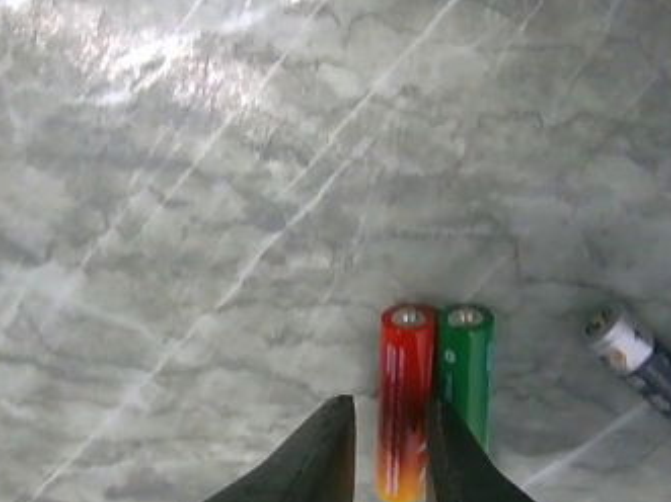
The surface at (153, 314) or the surface at (544, 136), farther from camera?
the surface at (153, 314)
Can you see whether the surface at (305, 116) or the surface at (86, 482) is farther from the camera?
the surface at (86, 482)
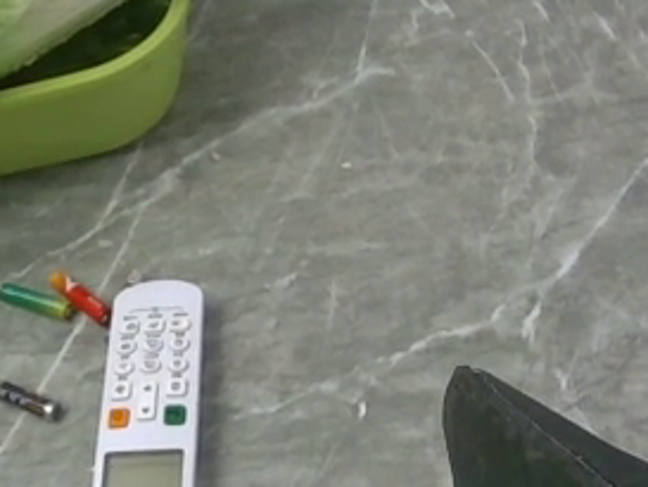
The surface at (278, 416) or the surface at (589, 160), farther from camera?
the surface at (589, 160)
Can you see whether the surface at (240, 352) or the surface at (421, 86) is farther from the camera?
the surface at (421, 86)
